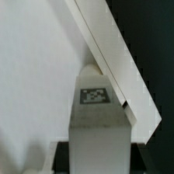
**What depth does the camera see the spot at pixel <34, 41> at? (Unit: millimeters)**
It's about 142 mm away.

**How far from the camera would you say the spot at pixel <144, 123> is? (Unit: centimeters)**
I'd estimate 13.1 cm.

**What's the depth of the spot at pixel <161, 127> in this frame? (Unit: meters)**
Estimated at 0.165 m.

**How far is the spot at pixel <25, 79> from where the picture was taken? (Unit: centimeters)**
The depth is 14.8 cm.

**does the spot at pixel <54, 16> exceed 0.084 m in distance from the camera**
yes

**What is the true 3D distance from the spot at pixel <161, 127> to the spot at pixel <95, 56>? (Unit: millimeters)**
About 112 mm apart.

